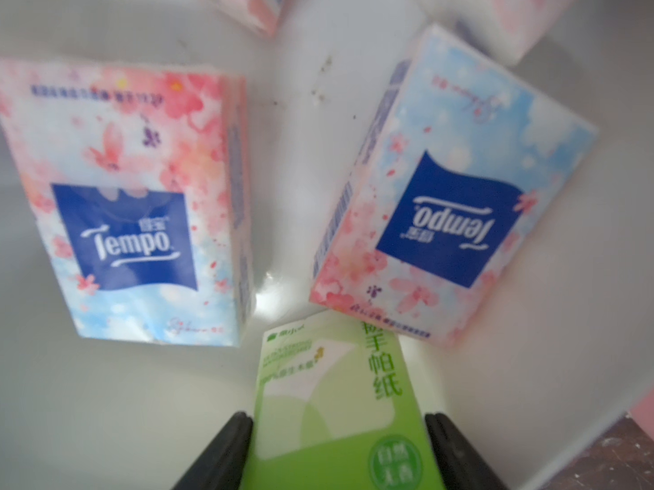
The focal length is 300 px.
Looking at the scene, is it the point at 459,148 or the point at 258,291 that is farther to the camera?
the point at 258,291

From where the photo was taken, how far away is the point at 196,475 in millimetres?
68

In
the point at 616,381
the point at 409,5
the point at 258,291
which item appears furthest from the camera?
the point at 258,291

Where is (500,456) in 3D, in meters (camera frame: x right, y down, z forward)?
(0.049, 0.056, 0.081)

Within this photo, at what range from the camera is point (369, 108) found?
0.314 feet

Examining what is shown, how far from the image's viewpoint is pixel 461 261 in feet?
0.281

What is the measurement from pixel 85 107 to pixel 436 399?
0.132m

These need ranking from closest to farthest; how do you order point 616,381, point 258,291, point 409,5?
point 616,381 → point 409,5 → point 258,291

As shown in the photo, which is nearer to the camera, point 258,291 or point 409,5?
point 409,5

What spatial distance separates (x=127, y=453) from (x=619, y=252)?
152 mm

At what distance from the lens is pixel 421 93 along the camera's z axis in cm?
7.1

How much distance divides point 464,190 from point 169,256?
81 millimetres

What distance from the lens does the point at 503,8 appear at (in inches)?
2.48

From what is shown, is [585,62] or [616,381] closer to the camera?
[616,381]

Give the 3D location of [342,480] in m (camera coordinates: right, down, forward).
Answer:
(0.004, 0.052, 0.070)

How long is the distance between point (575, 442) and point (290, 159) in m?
0.105

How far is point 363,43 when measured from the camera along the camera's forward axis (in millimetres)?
89

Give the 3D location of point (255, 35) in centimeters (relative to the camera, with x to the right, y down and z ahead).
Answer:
(-2.0, -5.6, 8.8)

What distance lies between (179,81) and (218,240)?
0.036 meters

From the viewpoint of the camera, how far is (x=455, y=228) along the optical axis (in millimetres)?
82

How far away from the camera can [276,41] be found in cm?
8.9

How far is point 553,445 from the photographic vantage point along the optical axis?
2.77 inches
